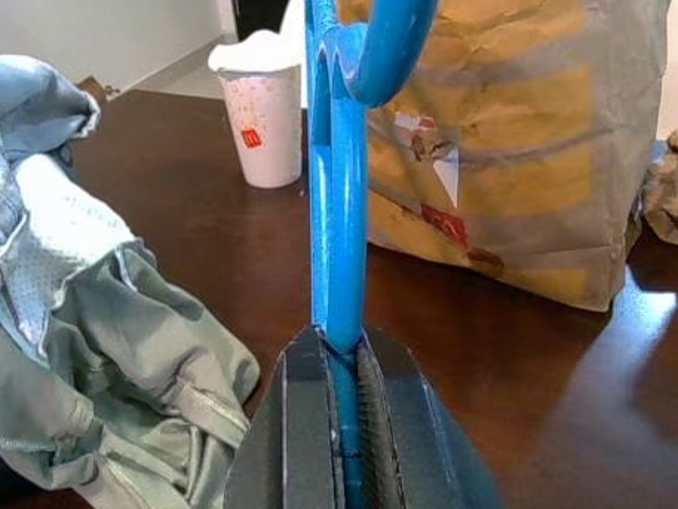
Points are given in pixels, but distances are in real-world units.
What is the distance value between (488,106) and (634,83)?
2.75 inches

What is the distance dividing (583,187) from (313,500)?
11.91 inches

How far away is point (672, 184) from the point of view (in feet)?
1.371

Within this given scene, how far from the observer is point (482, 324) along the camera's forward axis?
40.0 centimetres

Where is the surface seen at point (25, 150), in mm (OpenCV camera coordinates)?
(-170, -56, 315)

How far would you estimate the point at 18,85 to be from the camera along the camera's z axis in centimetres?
31.2

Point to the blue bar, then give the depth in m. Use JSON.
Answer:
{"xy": [336, 241], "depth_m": 0.096}

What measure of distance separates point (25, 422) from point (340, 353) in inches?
8.65

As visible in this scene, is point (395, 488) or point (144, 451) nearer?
point (395, 488)

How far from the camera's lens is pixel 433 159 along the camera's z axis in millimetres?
360

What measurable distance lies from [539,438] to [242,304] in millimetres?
211

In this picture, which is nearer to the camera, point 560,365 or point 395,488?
point 395,488

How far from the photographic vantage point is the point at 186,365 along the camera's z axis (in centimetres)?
32.7

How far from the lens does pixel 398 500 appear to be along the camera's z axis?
71 mm

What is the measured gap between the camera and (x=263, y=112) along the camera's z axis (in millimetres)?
508

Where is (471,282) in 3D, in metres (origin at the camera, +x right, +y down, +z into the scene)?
(0.092, 0.020, 0.435)

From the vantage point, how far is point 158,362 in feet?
1.041

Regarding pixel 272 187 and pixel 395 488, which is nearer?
pixel 395 488
